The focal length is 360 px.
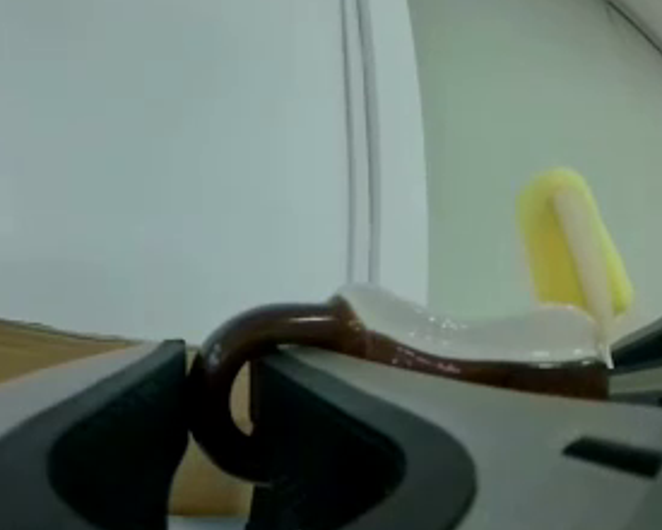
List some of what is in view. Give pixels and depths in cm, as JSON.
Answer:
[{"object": "cup", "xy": [485, 345], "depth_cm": 11.8}]

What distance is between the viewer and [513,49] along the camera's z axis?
109.1 cm

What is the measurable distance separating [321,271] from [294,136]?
197mm

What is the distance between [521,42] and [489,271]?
2.719 feet

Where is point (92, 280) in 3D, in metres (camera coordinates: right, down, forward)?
(-0.273, 0.031, 0.370)

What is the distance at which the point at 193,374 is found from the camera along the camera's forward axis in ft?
0.36

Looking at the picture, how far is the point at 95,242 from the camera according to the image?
370mm

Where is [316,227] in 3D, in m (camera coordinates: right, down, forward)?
(-0.019, -0.052, 0.517)

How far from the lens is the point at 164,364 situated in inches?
3.78

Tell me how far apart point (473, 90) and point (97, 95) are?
0.97 meters

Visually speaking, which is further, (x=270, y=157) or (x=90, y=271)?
(x=270, y=157)

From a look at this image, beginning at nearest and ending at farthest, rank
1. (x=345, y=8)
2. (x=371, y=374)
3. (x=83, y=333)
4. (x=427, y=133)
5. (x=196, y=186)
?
(x=371, y=374)
(x=83, y=333)
(x=196, y=186)
(x=345, y=8)
(x=427, y=133)

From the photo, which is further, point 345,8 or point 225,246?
point 345,8

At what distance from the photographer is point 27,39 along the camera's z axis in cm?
30.5

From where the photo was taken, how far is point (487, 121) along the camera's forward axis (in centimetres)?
98.7

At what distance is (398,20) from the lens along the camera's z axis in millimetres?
579

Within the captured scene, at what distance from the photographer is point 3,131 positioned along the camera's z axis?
0.30 meters

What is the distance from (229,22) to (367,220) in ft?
1.21
